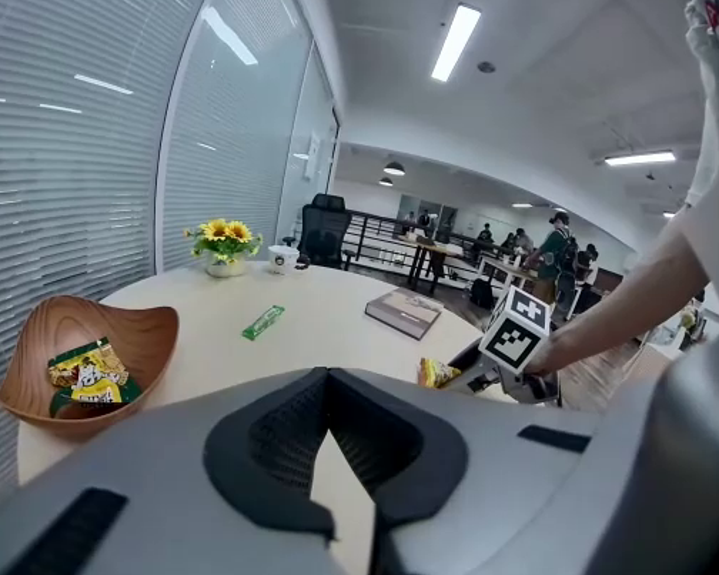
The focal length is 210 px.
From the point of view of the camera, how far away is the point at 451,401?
77 millimetres

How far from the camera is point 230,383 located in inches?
10.42

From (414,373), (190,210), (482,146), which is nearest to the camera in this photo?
(414,373)

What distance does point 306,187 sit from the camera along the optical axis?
6.742 feet

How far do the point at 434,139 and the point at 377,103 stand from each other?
1.057 metres

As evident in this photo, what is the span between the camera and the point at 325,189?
3.138 metres

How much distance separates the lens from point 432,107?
2.664 metres

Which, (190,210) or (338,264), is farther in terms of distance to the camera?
(338,264)

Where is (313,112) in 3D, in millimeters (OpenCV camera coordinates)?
(-382, -1624, 1583)

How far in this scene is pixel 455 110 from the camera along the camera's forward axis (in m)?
2.652

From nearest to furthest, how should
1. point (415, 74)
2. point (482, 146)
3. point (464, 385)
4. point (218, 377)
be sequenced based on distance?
point (218, 377), point (464, 385), point (415, 74), point (482, 146)

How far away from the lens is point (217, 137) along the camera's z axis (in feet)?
2.086

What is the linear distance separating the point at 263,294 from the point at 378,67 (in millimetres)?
3888

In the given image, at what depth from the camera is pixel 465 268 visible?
4073mm

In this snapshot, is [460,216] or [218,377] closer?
[218,377]

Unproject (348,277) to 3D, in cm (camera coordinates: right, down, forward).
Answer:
(-4.1, -3.8, 83.5)

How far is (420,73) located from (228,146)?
3.466 meters

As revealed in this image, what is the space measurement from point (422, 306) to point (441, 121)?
355.7 centimetres

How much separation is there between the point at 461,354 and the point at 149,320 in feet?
1.715

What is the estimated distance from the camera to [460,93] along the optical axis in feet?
8.166

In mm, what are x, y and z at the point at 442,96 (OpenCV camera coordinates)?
(1412, -2882, 2547)

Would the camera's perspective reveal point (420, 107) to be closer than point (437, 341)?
No

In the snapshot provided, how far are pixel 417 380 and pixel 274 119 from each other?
1.477 m
